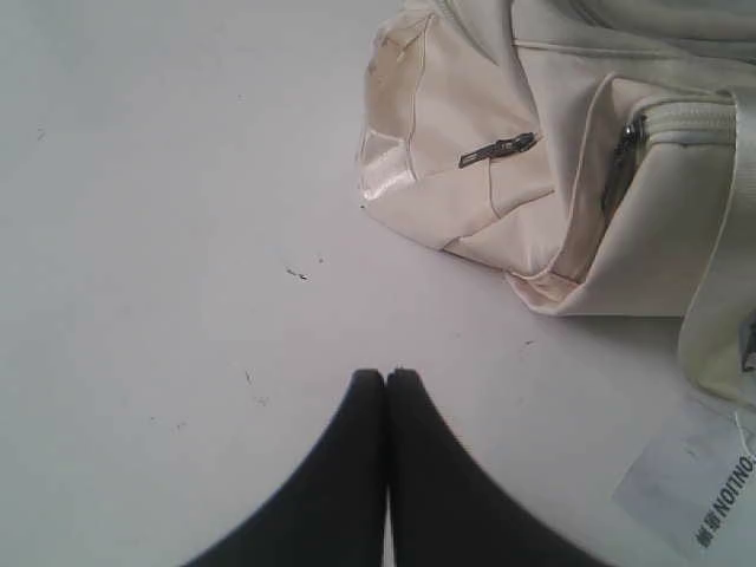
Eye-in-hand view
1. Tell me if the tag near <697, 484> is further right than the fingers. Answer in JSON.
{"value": true}
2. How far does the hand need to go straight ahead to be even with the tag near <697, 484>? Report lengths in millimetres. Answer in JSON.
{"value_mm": 80}
